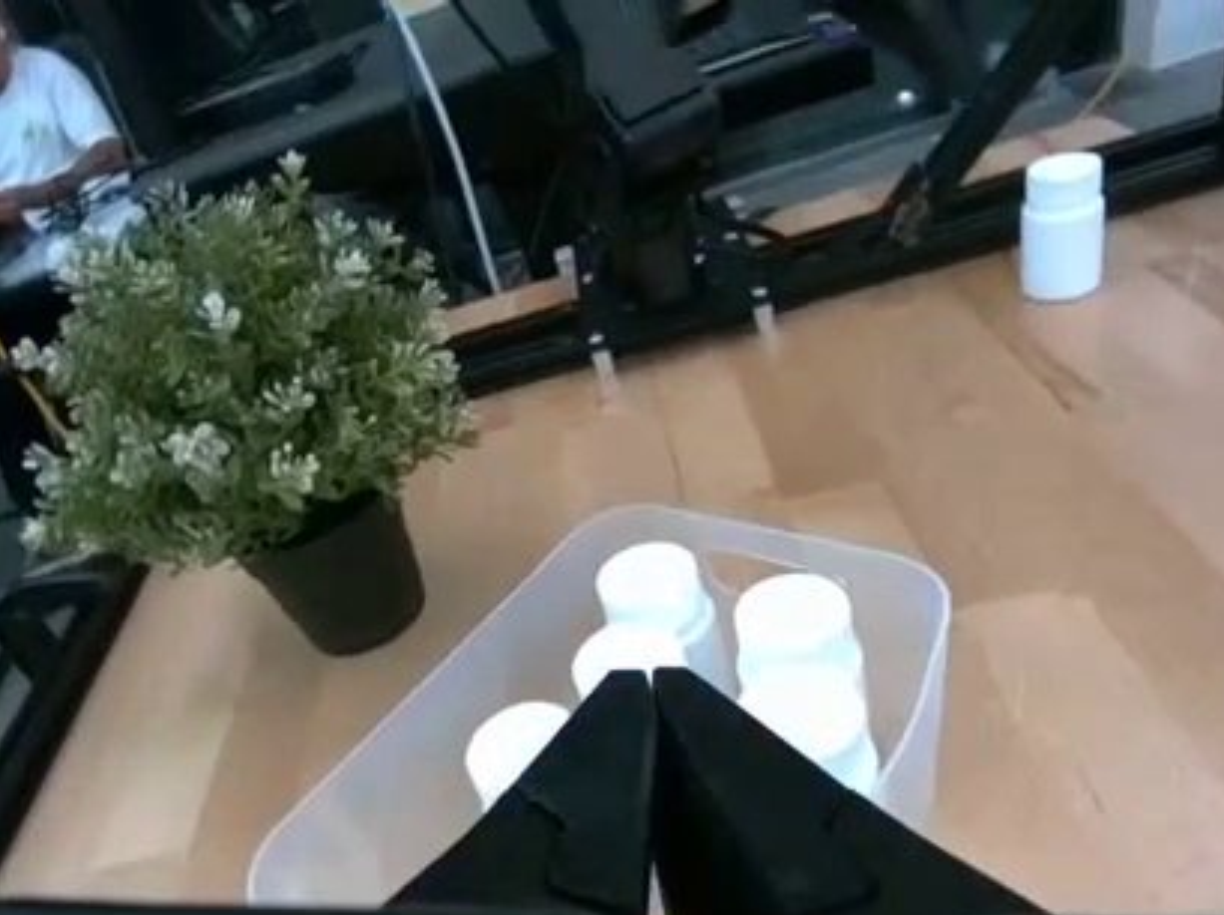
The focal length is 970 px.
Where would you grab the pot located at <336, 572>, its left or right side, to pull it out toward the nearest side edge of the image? left
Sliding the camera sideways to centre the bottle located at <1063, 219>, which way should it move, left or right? right
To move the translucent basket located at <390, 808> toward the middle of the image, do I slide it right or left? right
